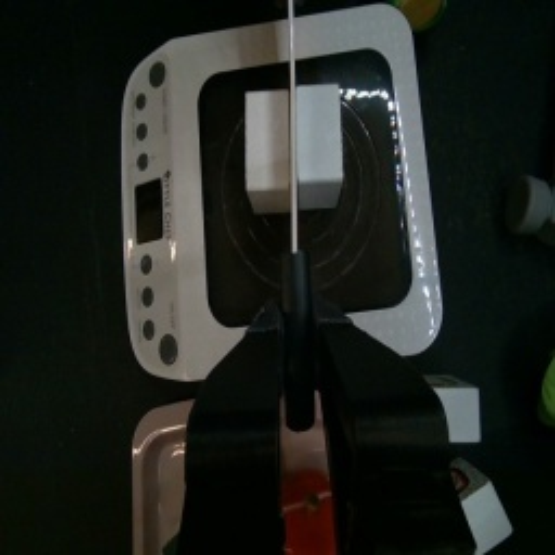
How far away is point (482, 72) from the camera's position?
8.97 inches

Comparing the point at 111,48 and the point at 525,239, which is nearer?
the point at 525,239

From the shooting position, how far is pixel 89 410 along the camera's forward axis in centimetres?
23.4

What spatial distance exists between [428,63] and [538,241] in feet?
0.373

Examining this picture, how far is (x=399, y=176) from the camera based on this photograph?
0.651ft

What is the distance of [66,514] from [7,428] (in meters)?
0.063

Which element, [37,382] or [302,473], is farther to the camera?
[37,382]

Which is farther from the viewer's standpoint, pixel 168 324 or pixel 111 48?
pixel 111 48

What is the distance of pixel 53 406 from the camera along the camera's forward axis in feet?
0.776

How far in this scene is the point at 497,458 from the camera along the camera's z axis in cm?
20.9

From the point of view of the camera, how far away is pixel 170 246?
212mm

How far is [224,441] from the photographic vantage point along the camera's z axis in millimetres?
71

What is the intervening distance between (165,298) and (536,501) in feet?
0.804

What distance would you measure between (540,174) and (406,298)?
0.119 metres

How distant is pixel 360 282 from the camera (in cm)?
19.7

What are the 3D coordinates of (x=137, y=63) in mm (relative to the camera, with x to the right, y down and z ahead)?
(-104, -123, 251)

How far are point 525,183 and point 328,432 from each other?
17.9 centimetres

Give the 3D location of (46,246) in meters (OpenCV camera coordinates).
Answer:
(-0.168, -0.021, 0.246)

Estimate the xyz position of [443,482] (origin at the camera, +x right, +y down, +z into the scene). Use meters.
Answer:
(0.035, 0.031, 0.071)

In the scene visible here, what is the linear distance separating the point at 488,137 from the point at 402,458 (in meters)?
0.215

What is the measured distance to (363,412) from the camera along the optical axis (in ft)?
0.241
